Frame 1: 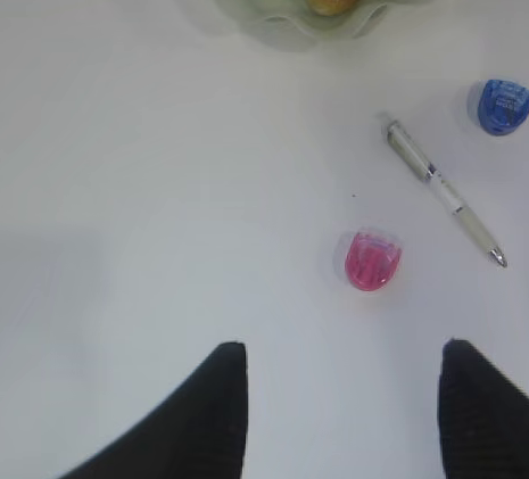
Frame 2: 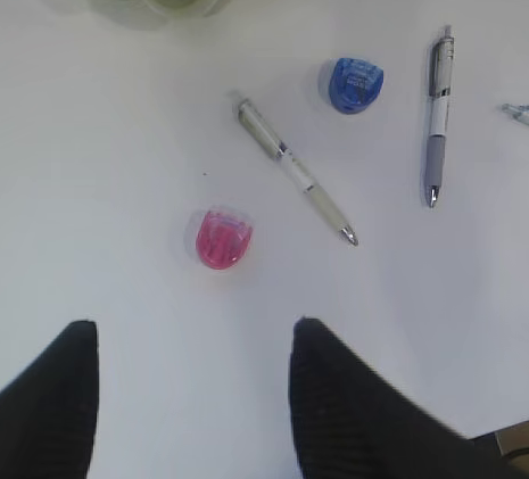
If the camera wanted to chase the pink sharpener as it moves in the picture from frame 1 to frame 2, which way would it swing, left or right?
left
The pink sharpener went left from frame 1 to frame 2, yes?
yes
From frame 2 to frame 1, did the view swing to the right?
no
